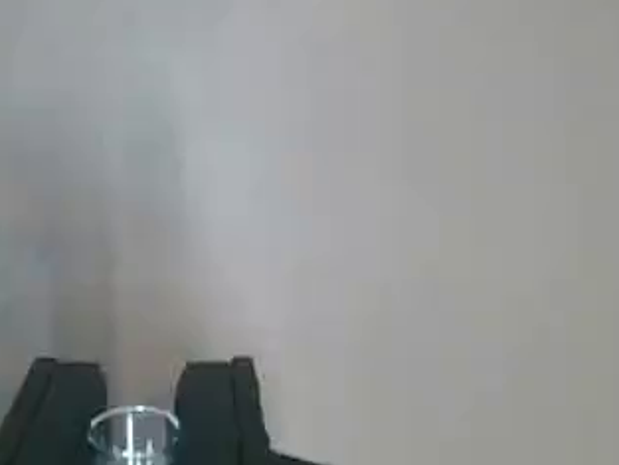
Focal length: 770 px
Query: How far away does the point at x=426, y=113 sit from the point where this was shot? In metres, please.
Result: I'd estimate 0.248 metres.
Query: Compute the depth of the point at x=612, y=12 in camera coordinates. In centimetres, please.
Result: Estimated at 26.5 centimetres.
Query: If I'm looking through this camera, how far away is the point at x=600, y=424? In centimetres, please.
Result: The camera is 26.0 centimetres from the point at x=600, y=424.
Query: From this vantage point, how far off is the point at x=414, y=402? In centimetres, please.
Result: About 24.5 centimetres.
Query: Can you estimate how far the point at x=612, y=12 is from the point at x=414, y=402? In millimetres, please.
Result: Somewhere around 144 millimetres.
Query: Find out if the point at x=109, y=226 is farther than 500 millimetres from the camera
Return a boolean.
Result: false
